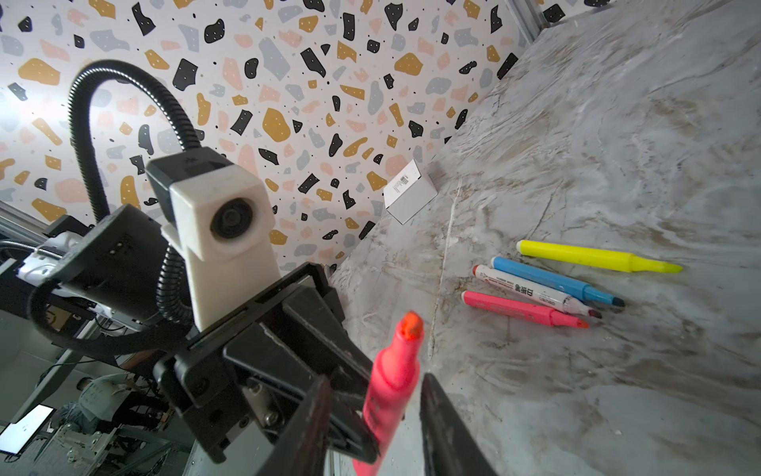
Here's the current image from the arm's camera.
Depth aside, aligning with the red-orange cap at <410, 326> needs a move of 1 centimetre to the right and 4 centimetres up.
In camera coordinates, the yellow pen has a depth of 23 centimetres.
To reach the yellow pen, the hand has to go right.
